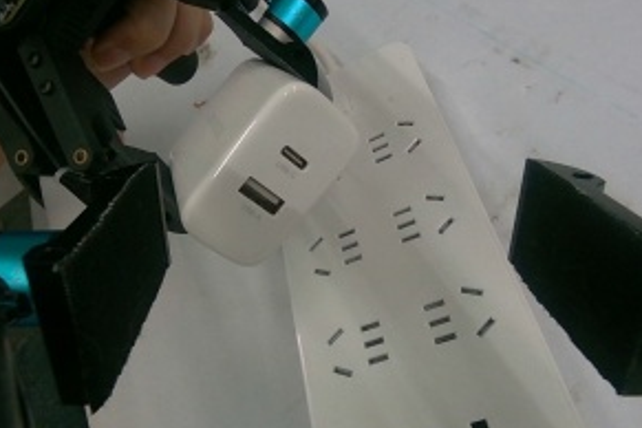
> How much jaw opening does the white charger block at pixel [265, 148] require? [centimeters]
Roughly 4.7cm.
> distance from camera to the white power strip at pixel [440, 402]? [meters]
Around 0.159m.
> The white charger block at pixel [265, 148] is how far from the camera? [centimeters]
The white charger block at pixel [265, 148] sits about 11.7cm away.
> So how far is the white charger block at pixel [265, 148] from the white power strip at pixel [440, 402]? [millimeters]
It comes to 104mm.
